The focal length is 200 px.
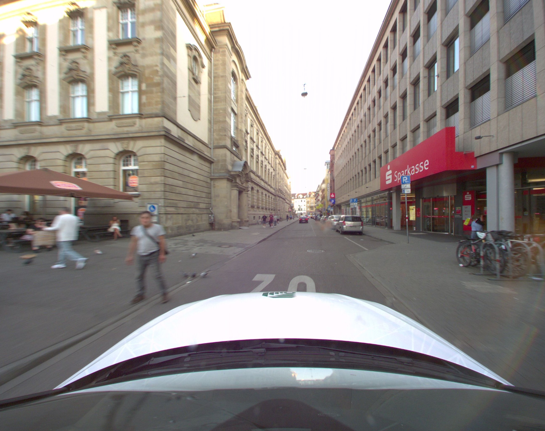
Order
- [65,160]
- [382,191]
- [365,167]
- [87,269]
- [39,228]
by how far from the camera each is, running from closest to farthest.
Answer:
[87,269], [39,228], [65,160], [382,191], [365,167]

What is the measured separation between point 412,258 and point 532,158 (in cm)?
816

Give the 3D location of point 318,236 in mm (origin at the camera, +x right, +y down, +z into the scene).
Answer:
(2964, 1562, 14322)

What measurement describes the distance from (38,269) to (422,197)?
68.2 feet

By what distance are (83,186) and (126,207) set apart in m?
3.34

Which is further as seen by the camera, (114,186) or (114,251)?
(114,186)

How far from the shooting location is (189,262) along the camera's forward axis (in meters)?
6.77

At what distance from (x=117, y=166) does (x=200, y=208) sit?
609 cm

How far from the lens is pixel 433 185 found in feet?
47.5

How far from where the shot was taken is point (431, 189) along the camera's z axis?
1464 centimetres

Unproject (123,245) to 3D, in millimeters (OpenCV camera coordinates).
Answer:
(-7177, 1459, 9604)

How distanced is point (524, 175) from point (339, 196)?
36.3 m

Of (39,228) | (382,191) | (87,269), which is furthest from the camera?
(382,191)

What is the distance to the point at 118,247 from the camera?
30.2 feet

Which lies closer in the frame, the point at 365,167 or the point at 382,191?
the point at 382,191

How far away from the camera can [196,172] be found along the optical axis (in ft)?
54.1

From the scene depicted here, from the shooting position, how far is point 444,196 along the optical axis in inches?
551

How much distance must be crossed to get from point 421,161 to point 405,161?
1.81 m

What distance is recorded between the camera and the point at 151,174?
41.7 ft

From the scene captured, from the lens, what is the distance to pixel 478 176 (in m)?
11.0

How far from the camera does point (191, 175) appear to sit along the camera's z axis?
51.7ft

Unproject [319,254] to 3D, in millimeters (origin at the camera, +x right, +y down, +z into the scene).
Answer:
(1722, 1568, 8036)
